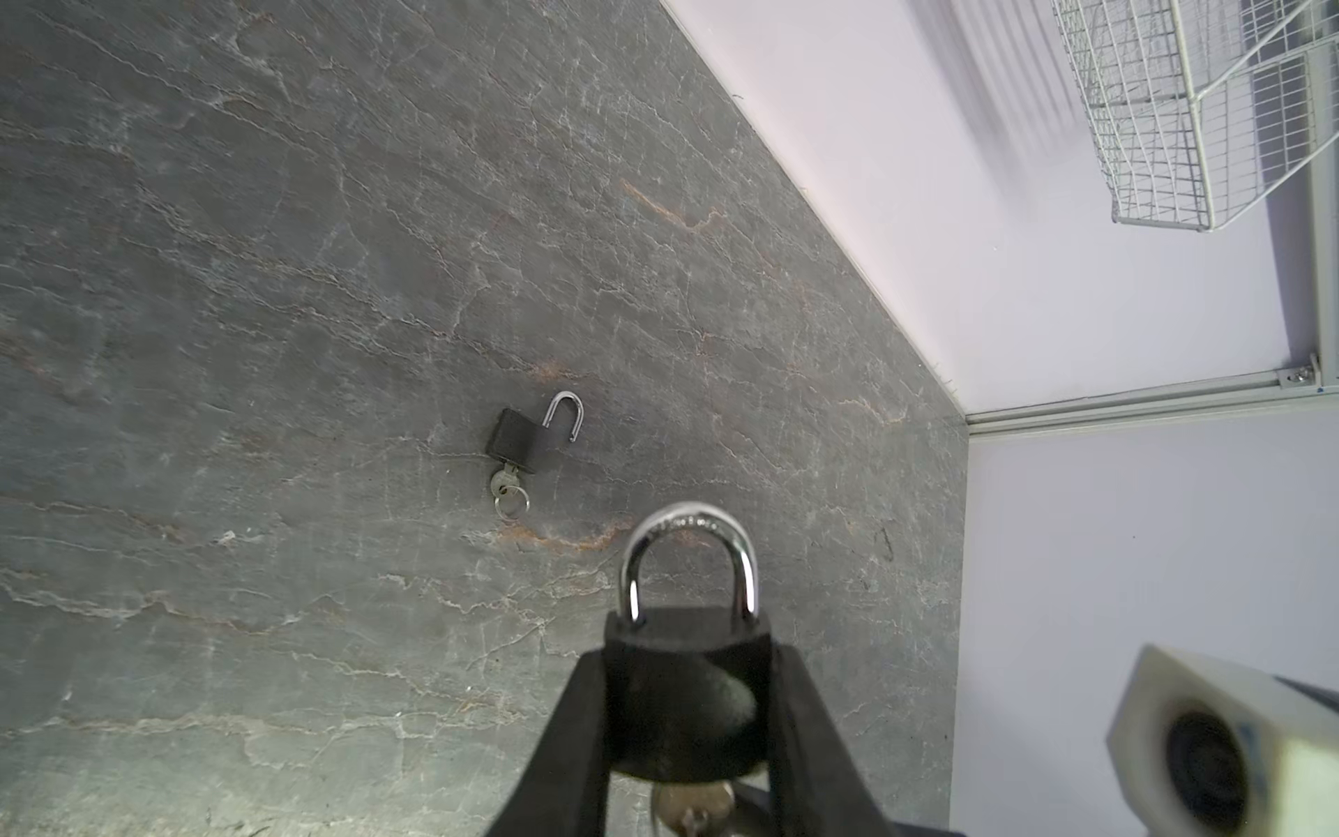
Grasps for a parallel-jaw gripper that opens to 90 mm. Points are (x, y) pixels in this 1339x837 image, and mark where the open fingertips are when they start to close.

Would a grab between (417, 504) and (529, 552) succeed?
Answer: No

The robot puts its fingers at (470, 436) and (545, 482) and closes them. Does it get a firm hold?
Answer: Yes

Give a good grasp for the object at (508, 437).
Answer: [[462, 430], [559, 472]]

